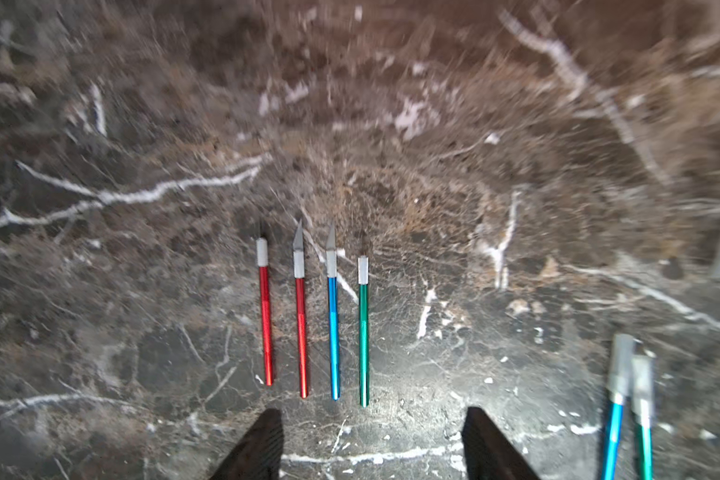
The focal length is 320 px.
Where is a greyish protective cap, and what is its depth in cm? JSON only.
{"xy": [623, 343], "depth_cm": 22.8}
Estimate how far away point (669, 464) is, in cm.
23.8
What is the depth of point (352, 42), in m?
0.25
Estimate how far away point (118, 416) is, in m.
0.29
